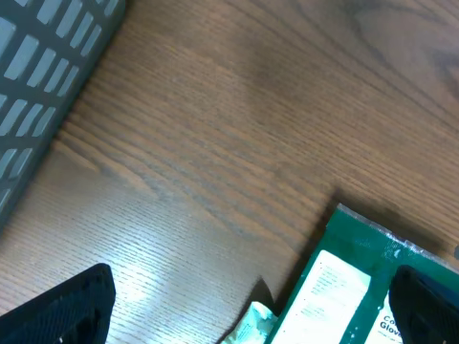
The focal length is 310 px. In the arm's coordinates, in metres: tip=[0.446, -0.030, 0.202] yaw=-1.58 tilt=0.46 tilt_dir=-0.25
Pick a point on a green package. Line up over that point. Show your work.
Green package: pixel (336, 313)
Where the gripper would land: (222, 204)
Offset right in the picture ≈ 0.101 m
Offset up in the picture ≈ -0.094 m
Picture right, in the arm's axes = (cos(yaw), sin(yaw)) = (cos(-1.58), sin(-1.58)) = (-0.009, -1.000)
Picture up, in the arm's axes = (-sin(yaw), cos(yaw)) = (1.000, -0.009)
Move = offset right × picture right + offset up × picture up = 0.101 × (-0.009, -1.000) + (-0.094) × (1.000, -0.009) = (-0.095, -0.100) m
Target = tip + move = (0.446, -0.030) + (-0.095, -0.100) = (0.351, -0.130) m
Length of the move = √((-0.095)² + (-0.100)²) = 0.138 m
Lined up before the move (within 0.02 m)? 0.138 ≥ 0.02, so no
